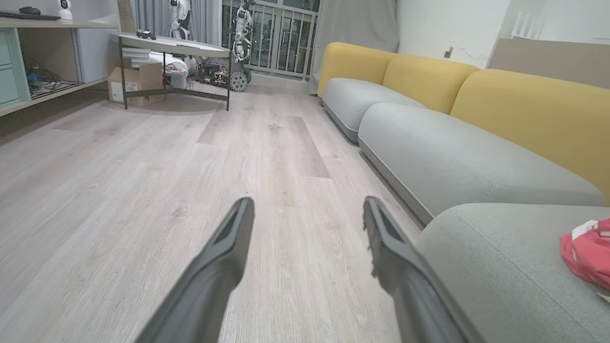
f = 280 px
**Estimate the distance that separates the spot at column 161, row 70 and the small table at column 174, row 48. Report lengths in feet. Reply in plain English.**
Roughly 1.3 feet in a straight line.

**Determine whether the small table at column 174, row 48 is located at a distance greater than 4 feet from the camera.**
Yes

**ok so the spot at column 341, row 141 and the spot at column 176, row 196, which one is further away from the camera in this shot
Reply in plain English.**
the spot at column 341, row 141

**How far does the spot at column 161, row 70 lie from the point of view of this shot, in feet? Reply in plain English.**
That's 7.1 feet.

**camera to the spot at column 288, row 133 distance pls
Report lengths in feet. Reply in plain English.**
Roughly 6.6 feet from the viewpoint.

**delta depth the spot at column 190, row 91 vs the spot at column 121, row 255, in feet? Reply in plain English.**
4.9 feet, approximately.

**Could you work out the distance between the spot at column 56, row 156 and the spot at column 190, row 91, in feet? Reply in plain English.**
Just about 4.0 feet.

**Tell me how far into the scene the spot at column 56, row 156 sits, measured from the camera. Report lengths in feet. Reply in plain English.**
The depth is 4.0 feet.

